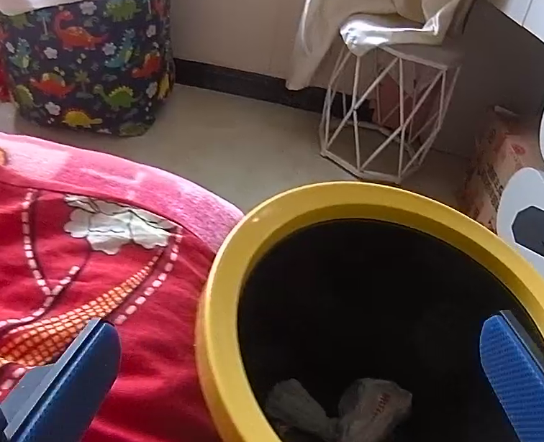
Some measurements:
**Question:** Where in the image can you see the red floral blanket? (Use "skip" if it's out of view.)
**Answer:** [22, 263]

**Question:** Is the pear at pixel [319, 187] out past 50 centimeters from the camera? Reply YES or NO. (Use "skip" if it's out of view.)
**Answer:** skip

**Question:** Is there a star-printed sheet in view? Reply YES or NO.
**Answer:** NO.

